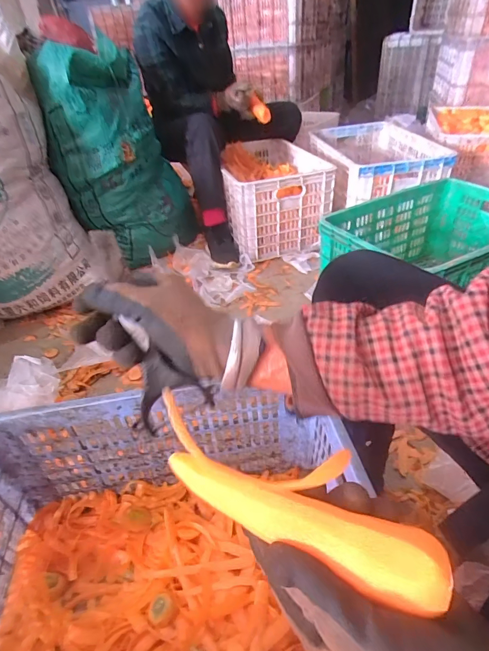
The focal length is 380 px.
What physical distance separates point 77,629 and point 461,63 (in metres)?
2.270

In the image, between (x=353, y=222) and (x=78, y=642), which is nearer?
(x=78, y=642)

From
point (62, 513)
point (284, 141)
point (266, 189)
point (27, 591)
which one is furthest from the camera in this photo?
point (284, 141)

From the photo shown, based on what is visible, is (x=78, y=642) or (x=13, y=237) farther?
(x=13, y=237)

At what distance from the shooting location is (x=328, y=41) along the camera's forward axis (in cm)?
223.5

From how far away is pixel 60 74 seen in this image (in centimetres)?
100.0

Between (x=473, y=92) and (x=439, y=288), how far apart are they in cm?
190.4

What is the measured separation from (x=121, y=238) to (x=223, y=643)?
1147 mm

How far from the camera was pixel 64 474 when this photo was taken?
62.9cm

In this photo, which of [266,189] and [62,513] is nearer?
[62,513]

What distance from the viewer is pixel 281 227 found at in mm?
1286

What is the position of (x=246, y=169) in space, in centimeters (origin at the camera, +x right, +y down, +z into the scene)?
(0.7, -60.2, 146.8)

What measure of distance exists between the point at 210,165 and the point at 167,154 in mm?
321

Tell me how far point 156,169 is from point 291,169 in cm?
51.9

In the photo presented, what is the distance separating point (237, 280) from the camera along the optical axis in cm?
125.0

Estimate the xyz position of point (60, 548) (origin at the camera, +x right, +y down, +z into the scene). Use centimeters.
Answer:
(-29.2, 35.4, 60.3)

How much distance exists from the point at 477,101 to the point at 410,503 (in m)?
1.829

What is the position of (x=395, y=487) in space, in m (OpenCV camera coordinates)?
(0.270, 0.289, 0.680)

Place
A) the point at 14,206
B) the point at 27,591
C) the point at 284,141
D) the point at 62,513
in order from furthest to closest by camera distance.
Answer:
the point at 284,141 > the point at 14,206 > the point at 62,513 > the point at 27,591

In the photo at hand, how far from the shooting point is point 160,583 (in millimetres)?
537

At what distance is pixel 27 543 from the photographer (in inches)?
23.62

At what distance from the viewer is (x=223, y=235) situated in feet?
4.339

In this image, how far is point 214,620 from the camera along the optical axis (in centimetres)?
49.0
